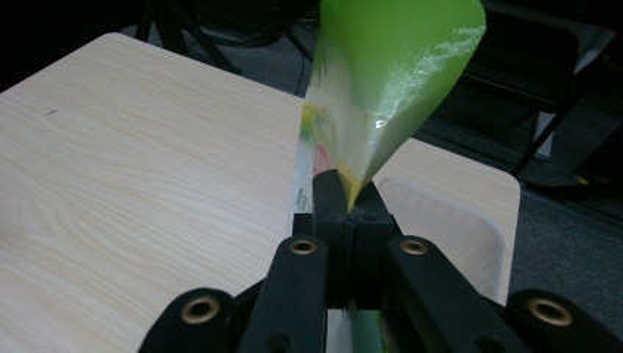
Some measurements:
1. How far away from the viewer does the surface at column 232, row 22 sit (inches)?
66.6 inches from the camera.
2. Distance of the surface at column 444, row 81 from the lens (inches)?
3.2 inches, roughly.
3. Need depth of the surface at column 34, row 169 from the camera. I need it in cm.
The camera is 43.7 centimetres from the surface at column 34, row 169.
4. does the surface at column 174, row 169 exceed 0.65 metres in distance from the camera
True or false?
False
